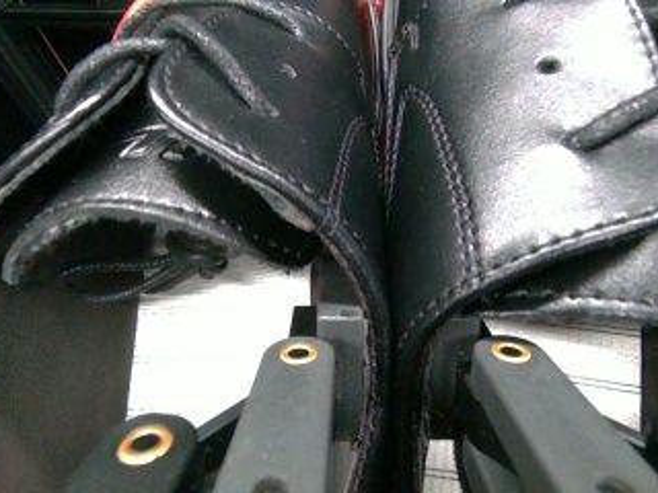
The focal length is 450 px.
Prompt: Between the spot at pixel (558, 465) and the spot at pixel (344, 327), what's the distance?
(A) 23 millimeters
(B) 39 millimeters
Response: (B) 39 millimeters

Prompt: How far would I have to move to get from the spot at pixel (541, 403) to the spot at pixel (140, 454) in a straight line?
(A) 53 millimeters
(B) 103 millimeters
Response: (A) 53 millimeters

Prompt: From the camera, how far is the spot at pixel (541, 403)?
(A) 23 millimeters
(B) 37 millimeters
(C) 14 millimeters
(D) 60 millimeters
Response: (D) 60 millimeters

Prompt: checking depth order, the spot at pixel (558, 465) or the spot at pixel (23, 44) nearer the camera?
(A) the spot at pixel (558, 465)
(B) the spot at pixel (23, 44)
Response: (A) the spot at pixel (558, 465)

